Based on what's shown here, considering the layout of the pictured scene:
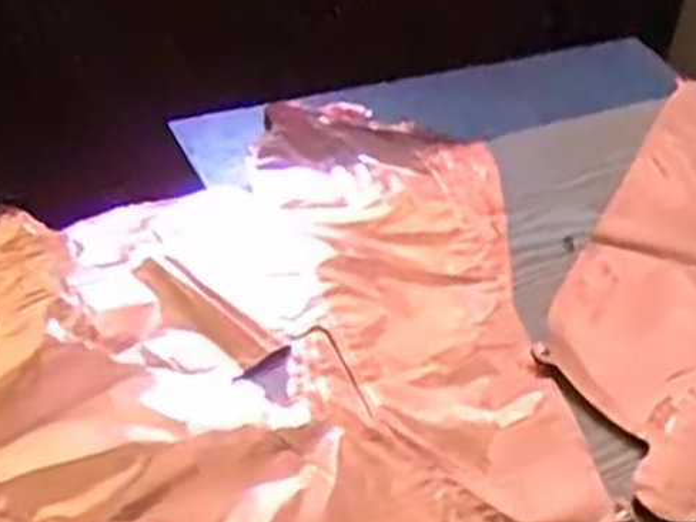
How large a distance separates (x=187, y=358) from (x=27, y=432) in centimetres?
8.5

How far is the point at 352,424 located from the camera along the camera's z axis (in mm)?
557

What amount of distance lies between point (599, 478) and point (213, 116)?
39.8 cm

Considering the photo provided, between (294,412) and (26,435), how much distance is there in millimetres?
128

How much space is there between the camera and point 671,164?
73.9 cm

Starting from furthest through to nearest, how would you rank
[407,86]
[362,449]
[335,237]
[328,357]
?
[407,86] > [335,237] > [328,357] > [362,449]

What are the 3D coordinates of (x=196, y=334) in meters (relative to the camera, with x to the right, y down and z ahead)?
(-0.078, 0.038, 0.582)

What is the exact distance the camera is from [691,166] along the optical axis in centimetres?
73.9

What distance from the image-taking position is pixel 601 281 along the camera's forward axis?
65.2 centimetres

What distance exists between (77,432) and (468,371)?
0.20 m

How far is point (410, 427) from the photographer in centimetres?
56.2

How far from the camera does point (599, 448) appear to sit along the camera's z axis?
0.56m

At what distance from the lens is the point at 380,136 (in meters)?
0.77

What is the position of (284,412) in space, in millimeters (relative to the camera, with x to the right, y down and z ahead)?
(-32, 77, 562)

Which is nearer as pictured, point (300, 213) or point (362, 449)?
point (362, 449)

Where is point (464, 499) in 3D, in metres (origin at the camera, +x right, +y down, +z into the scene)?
(0.056, 0.114, 0.524)

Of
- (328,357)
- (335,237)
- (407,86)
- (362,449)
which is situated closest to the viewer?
(362,449)

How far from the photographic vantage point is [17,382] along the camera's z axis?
0.57m

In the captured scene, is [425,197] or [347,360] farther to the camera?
[425,197]

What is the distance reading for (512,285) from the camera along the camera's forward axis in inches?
25.41

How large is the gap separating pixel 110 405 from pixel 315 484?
111 mm

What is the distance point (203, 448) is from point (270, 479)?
0.04 m

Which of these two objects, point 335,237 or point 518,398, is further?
point 335,237
